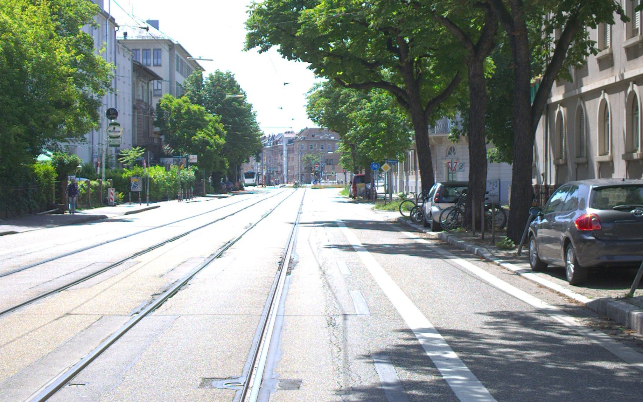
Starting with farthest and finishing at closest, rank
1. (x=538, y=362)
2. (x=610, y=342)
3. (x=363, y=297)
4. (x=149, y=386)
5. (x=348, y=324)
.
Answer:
(x=363, y=297) > (x=348, y=324) > (x=610, y=342) > (x=538, y=362) > (x=149, y=386)

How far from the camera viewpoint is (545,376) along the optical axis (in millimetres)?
9485

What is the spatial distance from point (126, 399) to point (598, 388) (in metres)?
3.46

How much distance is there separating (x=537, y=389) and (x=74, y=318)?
5.87 m

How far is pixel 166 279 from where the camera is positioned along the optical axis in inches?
696

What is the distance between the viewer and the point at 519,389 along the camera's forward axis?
29.0 ft

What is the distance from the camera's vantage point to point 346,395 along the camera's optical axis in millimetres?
8399

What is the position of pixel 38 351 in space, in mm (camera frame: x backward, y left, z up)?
(-10565, 2494, -1314)

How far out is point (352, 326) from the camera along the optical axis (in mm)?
12229

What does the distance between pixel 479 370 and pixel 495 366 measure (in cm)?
32

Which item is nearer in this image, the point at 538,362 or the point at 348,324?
the point at 538,362

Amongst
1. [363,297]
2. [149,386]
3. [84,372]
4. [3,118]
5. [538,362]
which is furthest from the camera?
[3,118]

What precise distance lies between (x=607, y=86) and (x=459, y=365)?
89.2 ft

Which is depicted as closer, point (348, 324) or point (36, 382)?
point (36, 382)

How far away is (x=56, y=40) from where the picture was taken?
46690 millimetres

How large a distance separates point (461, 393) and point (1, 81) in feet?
129

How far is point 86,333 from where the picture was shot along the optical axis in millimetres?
11715

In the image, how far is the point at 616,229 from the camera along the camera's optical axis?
1688cm

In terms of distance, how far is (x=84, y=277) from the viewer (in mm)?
18313

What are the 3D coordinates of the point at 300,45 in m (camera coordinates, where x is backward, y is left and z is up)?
(-45.50, 0.81, 5.86)

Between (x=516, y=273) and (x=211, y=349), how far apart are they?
961 cm

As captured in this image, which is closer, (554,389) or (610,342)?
(554,389)

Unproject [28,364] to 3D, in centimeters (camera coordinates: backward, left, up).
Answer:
(-991, 242, -135)
